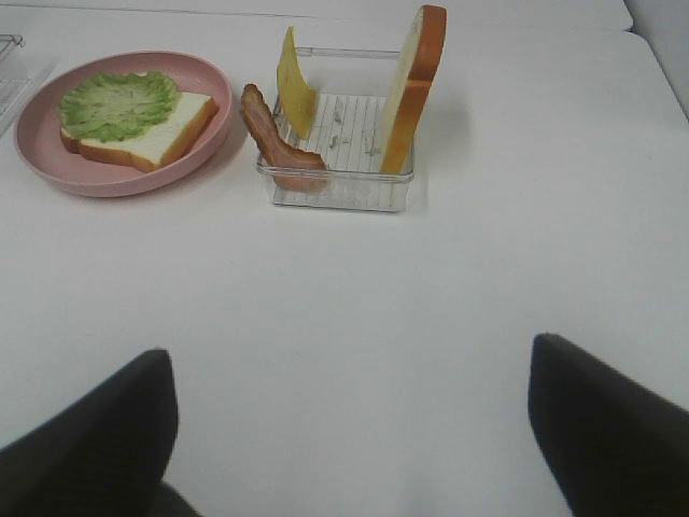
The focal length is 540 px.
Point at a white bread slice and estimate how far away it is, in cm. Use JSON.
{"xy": [164, 144], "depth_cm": 50.3}
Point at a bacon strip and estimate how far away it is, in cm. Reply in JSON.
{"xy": [278, 153], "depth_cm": 45.9}
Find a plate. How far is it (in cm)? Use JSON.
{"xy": [68, 171], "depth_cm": 51.1}
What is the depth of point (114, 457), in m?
0.091
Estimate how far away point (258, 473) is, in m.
0.339
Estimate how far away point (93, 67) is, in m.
0.583
